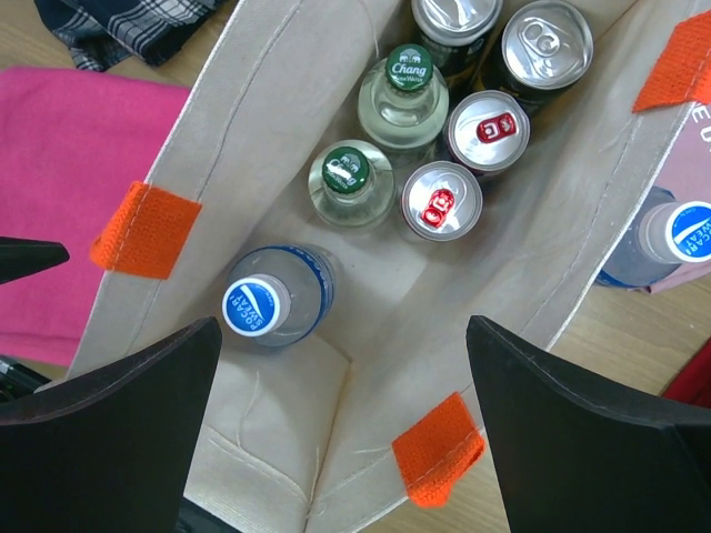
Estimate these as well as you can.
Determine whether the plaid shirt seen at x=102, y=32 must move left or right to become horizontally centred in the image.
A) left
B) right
B
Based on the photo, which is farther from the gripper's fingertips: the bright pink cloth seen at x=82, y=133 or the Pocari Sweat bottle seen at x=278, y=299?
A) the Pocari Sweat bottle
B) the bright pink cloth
B
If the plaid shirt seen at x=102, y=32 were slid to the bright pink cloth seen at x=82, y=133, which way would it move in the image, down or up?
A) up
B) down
B
